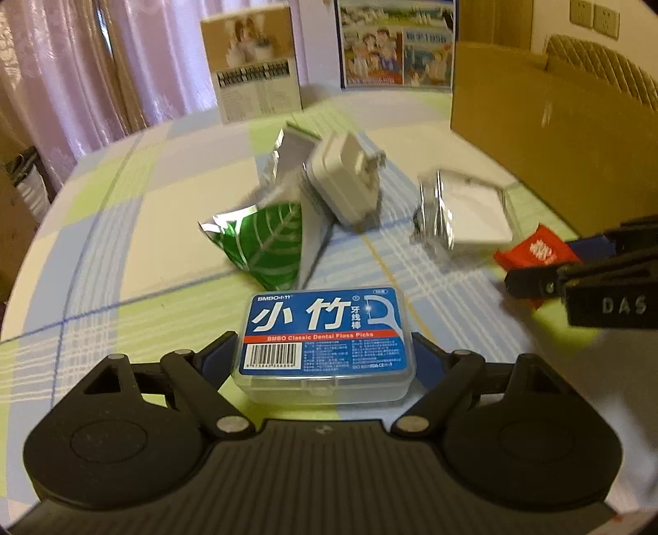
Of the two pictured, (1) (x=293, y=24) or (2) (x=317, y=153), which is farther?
(1) (x=293, y=24)

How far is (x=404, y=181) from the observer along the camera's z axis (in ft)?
0.961

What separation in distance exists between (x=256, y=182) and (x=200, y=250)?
104 mm

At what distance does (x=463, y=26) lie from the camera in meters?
0.541

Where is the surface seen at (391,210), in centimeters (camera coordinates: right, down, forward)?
(6.0, -4.6, 26.4)

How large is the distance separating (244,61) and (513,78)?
35.7cm

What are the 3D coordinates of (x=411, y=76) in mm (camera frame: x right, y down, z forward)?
(165, -348, 484)

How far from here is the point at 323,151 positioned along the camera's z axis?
0.221 metres

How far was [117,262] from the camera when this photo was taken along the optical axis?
0.249 m

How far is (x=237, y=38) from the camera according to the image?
1.122 feet

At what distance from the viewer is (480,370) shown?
8.2cm

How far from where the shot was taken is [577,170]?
0.198 metres

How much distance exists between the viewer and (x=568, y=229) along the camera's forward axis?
230 millimetres

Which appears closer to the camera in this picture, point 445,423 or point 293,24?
point 445,423

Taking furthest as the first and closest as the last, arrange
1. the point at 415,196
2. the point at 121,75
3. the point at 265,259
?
the point at 121,75, the point at 415,196, the point at 265,259

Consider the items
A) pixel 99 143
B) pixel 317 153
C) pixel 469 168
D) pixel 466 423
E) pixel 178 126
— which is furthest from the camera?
pixel 99 143

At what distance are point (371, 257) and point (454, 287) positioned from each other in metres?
0.066

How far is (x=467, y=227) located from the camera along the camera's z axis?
0.654 feet

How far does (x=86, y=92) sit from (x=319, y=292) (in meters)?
1.434

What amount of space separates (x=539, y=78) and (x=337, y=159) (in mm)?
215

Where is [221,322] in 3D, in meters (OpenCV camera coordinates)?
(-0.070, 0.042, 0.200)

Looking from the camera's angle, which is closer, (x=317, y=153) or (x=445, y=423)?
(x=445, y=423)

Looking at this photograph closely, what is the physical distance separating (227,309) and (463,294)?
16.6 cm
